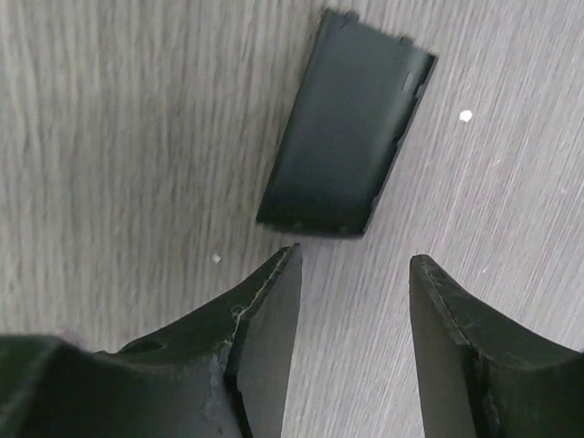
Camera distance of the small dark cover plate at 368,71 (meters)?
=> 0.139 m
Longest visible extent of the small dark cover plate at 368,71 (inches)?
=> 2.6 in
